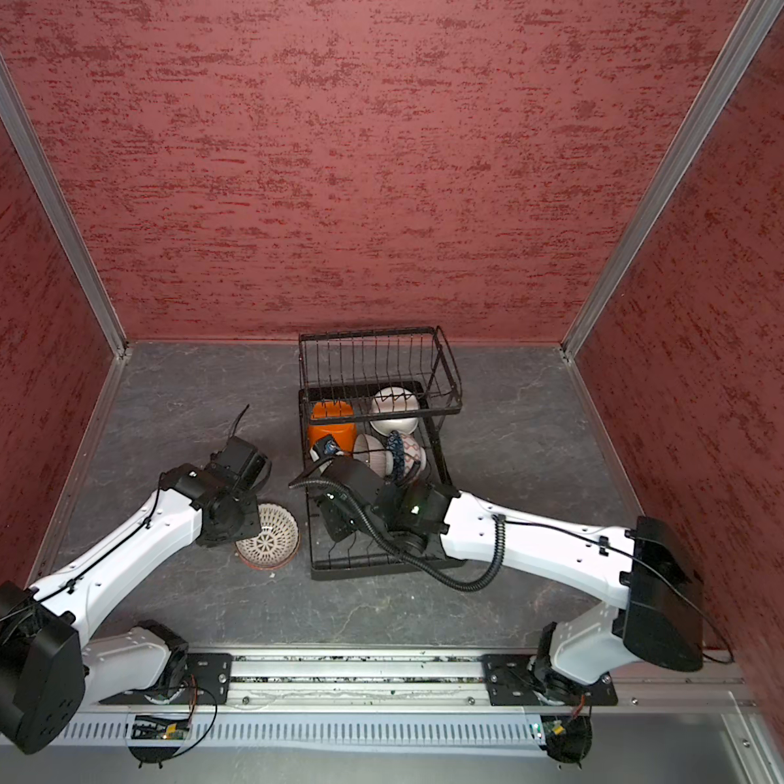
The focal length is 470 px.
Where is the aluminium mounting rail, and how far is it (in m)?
(260, 680), 0.764 m
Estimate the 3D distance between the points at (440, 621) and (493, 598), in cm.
10.8
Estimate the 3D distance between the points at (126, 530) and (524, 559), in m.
0.42
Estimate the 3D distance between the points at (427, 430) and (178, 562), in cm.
56.8
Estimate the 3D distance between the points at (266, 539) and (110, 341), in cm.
70.5
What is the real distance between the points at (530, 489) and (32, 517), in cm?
99.3
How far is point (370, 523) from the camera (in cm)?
57.0
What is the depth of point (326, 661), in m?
0.78
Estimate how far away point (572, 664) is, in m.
0.61
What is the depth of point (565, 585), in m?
0.48
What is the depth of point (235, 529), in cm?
72.2
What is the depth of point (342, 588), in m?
0.85
